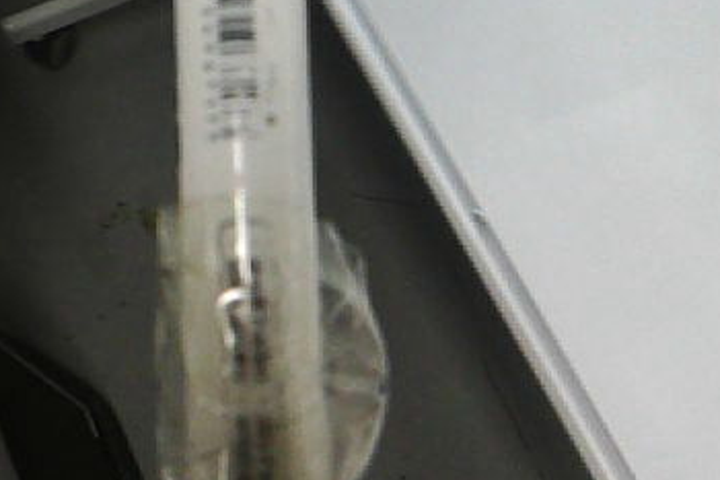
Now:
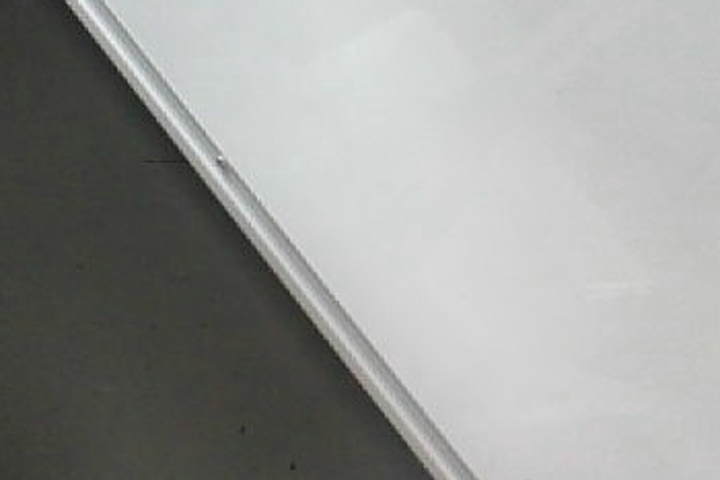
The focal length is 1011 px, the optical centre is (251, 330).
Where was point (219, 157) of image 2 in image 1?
[475, 211]
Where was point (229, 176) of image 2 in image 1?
[484, 232]
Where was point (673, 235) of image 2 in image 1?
out of view
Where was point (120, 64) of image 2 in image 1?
[390, 102]
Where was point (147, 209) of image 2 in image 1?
[345, 239]
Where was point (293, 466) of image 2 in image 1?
out of view
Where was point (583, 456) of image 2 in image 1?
out of view
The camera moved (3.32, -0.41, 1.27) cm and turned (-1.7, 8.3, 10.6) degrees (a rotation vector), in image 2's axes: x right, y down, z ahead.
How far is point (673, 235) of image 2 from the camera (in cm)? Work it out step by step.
Same point in image 1: out of view, so can't triangulate
Depth by eye ≈ 31.8 cm
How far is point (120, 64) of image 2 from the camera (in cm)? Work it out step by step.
Same point in image 1: (390, 102)
Lens distortion: small
Corrected for the turn = (390, 102) rotated by (1.7, -8.3, -10.6) degrees = (197, 64)
Parallax in x = 197 - 120 = 77 px
Pixels from centre = 197 - 251 = -54 px
Depth = (focal length × move right - pixels from centre × move ahead) / parallax = (1011 × 3.32 - (-54) × 1.27) / 77 = (3356.52 - (-68.58)) / 77 = 3425.1 / 77 = 44.5 cm
